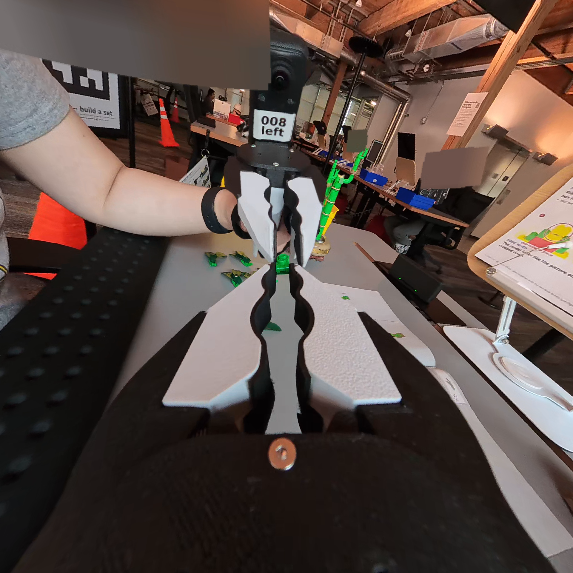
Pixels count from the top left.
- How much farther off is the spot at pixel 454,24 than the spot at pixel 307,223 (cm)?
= 329
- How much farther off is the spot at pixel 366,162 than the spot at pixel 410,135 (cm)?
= 190
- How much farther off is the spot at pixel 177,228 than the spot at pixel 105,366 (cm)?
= 16
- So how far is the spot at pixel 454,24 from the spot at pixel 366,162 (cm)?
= 209
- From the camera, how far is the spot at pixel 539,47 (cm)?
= 345
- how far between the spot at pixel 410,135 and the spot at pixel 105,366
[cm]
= 273
